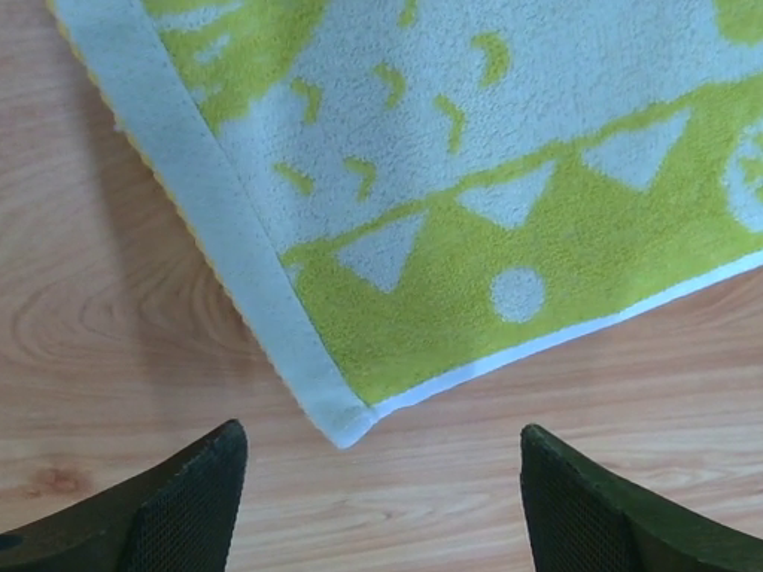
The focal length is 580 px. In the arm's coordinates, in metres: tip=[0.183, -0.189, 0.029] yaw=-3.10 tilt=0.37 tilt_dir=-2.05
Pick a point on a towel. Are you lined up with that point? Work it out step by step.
Towel: pixel (426, 192)
Where the gripper would land: (368, 396)
Gap right in the image ≈ 0.014 m
Gap up in the image ≈ 0.057 m
Image right, in the arm's axes = (cos(yaw), sin(yaw)) = (cos(-3.10), sin(-3.10)) = (-0.999, -0.042)
Image up, in the arm's axes = (-sin(yaw), cos(yaw)) = (0.042, -0.999)
Move = gap right × image right + gap up × image up = 0.014 × (-0.999, -0.042) + 0.057 × (0.042, -0.999) = (-0.012, -0.058) m
Target = tip + move = (0.183, -0.189) + (-0.012, -0.058) = (0.171, -0.247) m
Distance to move = √((-0.012)² + (-0.058)²) = 0.059 m
Lined up (within 0.02 m)? 0.059 ≥ 0.02, so no
